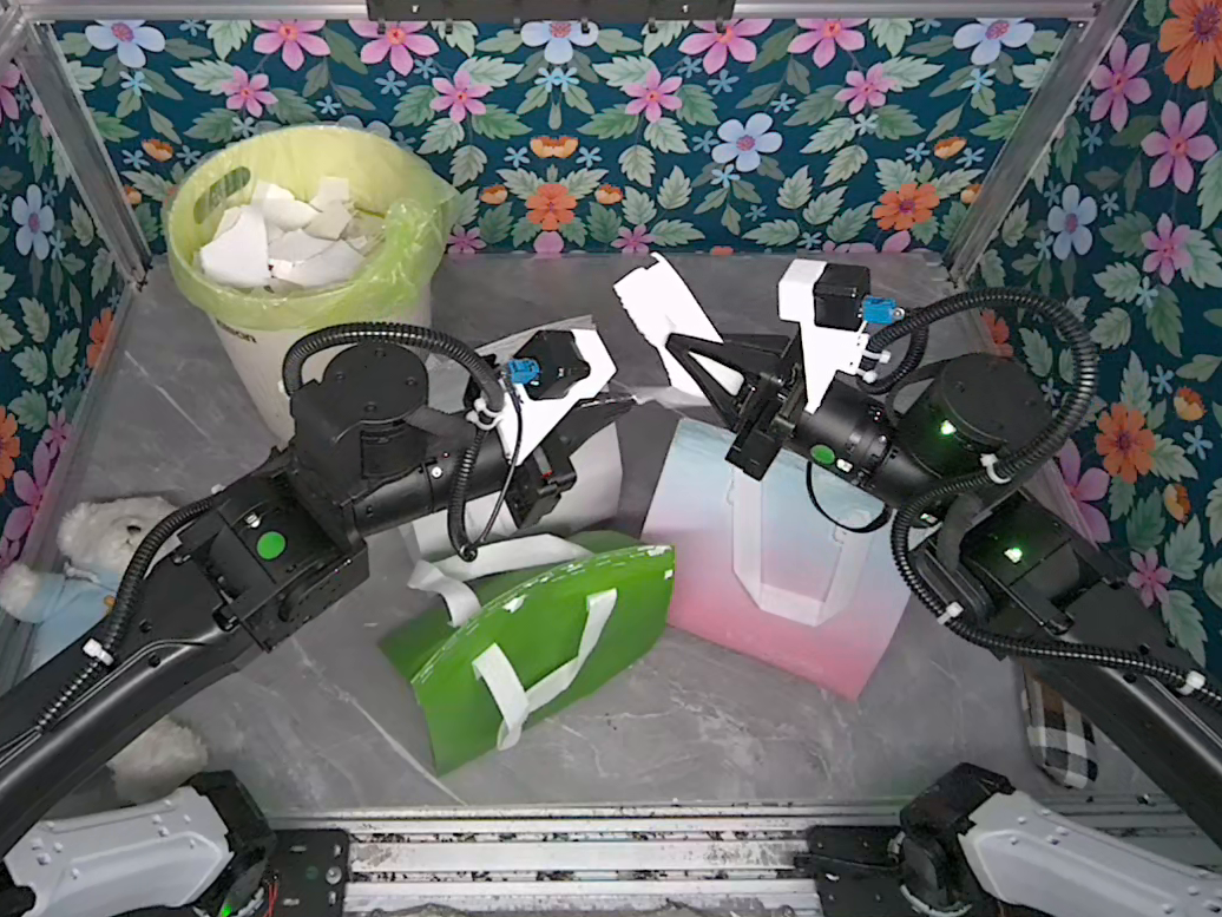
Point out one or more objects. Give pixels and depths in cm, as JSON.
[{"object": "green white tote bag", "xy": [520, 634], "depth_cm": 68.7}, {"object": "torn paper pieces in bin", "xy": [321, 240], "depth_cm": 90.7}, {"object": "black hook rack", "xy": [445, 8], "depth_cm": 92.8}, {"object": "aluminium front base rail", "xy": [442, 885], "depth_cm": 76.5}]
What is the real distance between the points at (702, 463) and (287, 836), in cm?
49.9
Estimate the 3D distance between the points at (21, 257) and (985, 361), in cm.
99.6
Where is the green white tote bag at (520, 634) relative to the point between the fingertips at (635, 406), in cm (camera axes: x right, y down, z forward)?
-7.6, 18.9, 10.2
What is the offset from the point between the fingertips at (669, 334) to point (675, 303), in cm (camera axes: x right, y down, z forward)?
0.1, -2.1, -1.8
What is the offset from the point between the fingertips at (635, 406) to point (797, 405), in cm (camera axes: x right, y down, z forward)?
9.5, -0.4, -4.5
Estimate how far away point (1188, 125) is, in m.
0.865
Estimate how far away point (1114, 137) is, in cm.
97.3
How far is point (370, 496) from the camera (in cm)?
50.4
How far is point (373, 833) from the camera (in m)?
0.785
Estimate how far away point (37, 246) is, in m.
1.040
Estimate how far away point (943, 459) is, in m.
0.495
